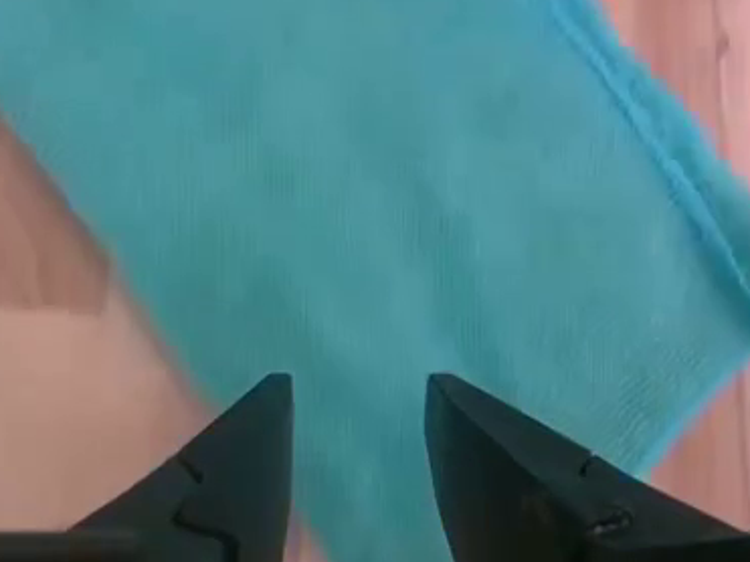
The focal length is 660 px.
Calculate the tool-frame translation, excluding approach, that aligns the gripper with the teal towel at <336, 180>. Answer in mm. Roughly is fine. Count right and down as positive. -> (-2, -24)
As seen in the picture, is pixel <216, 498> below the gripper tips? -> yes
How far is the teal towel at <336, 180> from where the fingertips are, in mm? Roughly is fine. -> 62
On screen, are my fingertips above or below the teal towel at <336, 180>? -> below
